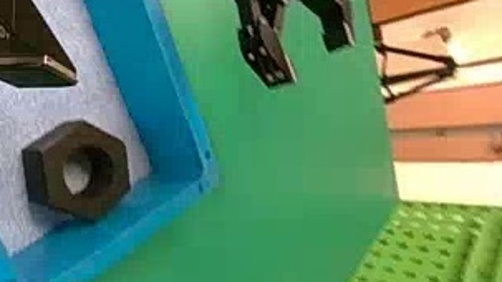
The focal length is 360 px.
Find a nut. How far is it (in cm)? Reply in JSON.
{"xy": [75, 138], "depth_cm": 32.8}
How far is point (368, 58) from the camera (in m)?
0.90
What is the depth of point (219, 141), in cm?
54.3
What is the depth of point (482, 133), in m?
1.52
